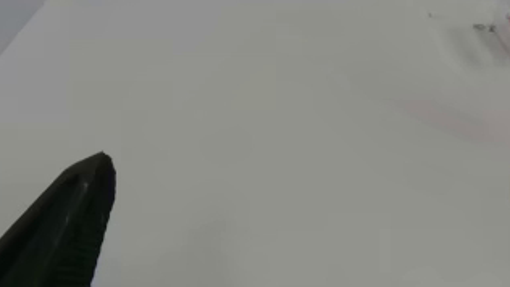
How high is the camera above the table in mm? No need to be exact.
237
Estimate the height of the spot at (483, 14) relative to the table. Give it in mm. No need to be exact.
0
